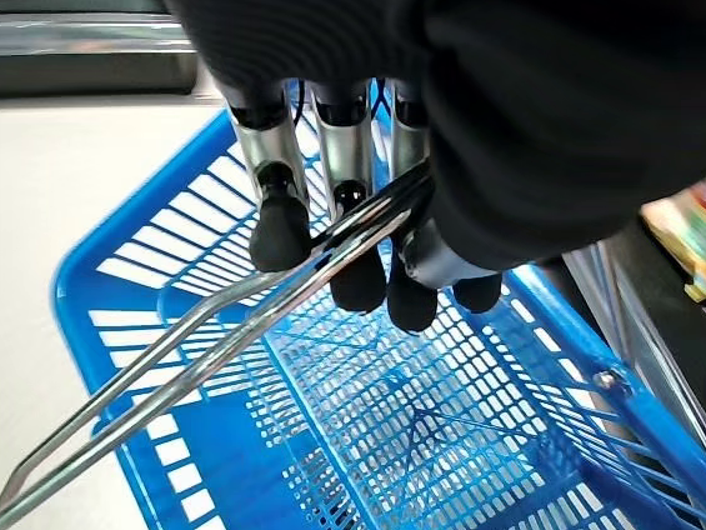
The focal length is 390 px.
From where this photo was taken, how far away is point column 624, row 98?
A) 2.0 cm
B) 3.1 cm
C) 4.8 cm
C
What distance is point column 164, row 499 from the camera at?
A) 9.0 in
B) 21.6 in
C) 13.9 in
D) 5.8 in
A
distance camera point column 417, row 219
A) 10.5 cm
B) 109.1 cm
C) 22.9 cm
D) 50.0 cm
A
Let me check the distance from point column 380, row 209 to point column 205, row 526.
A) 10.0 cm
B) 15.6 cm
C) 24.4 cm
C
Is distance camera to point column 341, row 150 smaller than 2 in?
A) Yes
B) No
B
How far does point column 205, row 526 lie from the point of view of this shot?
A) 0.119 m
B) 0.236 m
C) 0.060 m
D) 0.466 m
B
